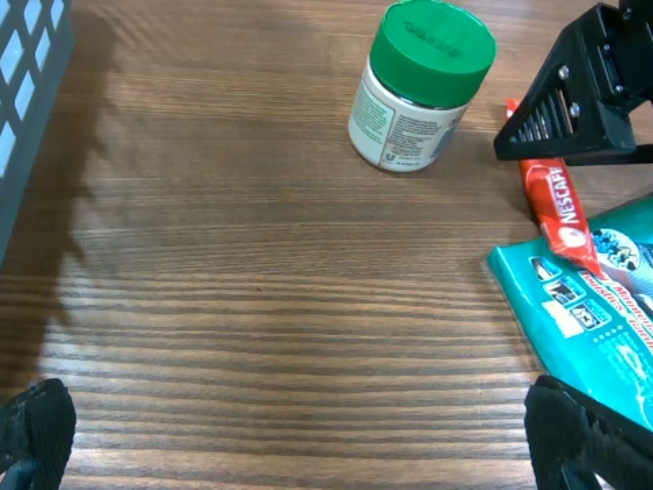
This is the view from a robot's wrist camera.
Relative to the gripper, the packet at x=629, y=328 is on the right.
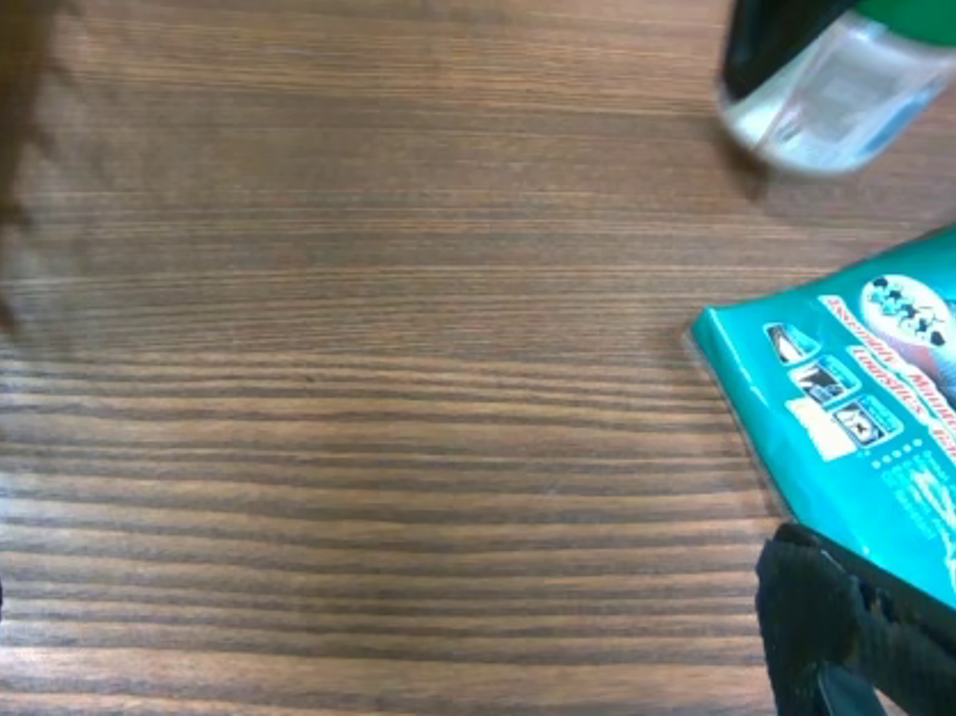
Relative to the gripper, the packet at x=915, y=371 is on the right.
